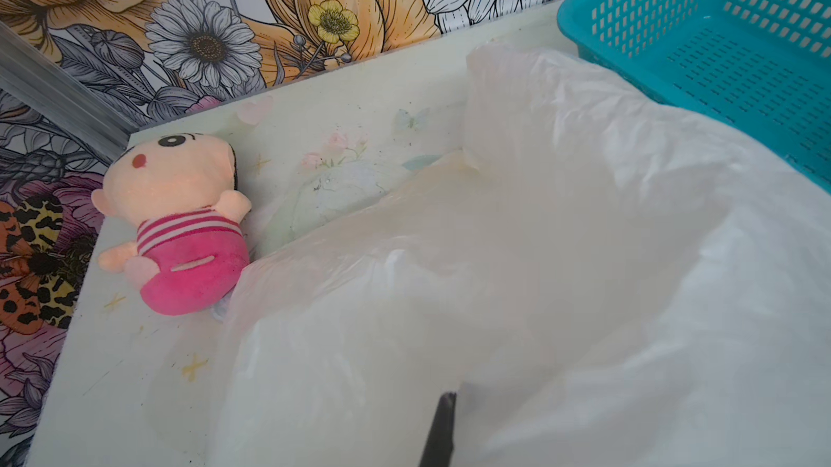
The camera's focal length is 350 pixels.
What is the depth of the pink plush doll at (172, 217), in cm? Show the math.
Physical size ~ 16.2 cm
Edge pixels: (164, 137), (183, 313)
Size in the image = sqrt((183 - 164)**2 + (313 - 137)**2) = 177 px
Distance from the camera = focal length * physical size / size in the image = 350 * 16.2 / 177 = 32.0 cm
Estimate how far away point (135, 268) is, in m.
0.299
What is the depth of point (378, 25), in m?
0.491
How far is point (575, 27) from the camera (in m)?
0.317
